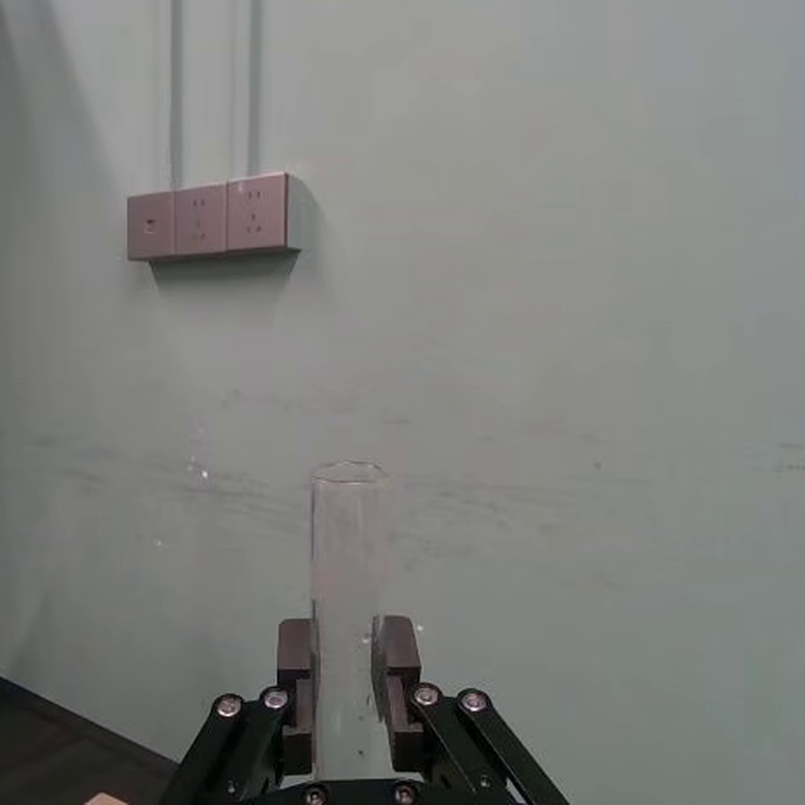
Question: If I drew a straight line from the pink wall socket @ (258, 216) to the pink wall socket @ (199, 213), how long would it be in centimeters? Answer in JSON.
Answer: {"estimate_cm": 9.4}

